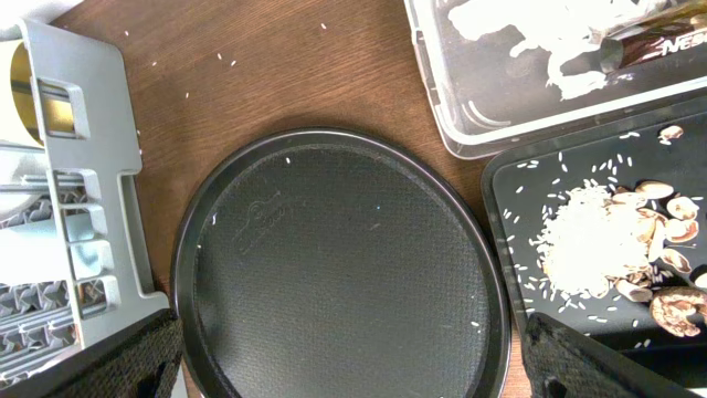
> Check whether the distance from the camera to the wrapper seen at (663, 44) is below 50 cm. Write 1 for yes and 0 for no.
1
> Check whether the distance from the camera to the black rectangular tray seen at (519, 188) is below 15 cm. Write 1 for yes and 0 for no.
0
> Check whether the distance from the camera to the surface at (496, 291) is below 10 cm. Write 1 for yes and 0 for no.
0
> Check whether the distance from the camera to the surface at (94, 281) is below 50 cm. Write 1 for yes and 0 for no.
1
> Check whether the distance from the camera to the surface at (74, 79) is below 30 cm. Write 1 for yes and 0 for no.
0
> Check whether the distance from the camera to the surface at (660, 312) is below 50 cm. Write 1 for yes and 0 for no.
1
